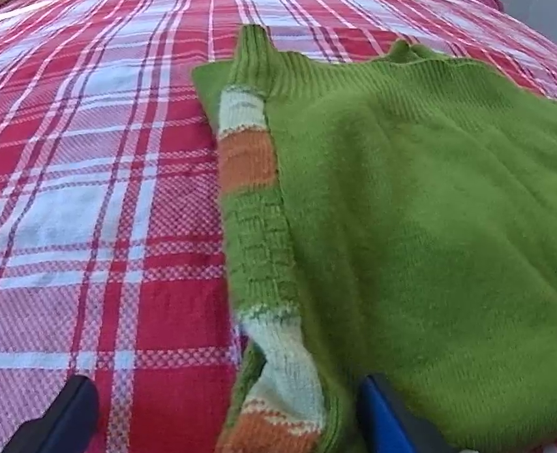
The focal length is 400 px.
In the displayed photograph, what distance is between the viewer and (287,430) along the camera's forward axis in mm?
95

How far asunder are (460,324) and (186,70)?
0.893 ft

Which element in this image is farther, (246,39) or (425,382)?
(246,39)

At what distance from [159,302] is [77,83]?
240 millimetres

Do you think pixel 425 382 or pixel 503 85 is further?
pixel 503 85

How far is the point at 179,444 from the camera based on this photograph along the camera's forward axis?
100 mm

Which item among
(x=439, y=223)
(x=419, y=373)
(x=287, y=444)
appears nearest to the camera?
(x=287, y=444)

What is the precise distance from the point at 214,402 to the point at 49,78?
0.327 metres

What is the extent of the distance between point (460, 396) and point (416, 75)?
235 mm

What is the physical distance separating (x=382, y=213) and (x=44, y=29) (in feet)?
1.951

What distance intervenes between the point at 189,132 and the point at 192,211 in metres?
0.074

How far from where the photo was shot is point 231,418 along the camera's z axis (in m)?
0.102

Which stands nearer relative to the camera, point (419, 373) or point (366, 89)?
point (419, 373)

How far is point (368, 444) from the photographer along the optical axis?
0.310 feet

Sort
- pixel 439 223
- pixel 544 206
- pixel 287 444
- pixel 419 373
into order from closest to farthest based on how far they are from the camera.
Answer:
pixel 287 444 → pixel 419 373 → pixel 439 223 → pixel 544 206

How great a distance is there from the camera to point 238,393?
0.352ft

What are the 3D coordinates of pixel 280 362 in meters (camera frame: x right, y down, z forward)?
(0.001, 0.037, 0.104)

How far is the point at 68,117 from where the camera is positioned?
0.249m

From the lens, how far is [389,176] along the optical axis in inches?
6.58

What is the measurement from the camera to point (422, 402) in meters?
0.106

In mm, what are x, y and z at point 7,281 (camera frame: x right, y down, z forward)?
(-115, 21, 141)

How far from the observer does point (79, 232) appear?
164 millimetres

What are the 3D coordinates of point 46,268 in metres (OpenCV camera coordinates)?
(-0.097, 0.016, 0.147)
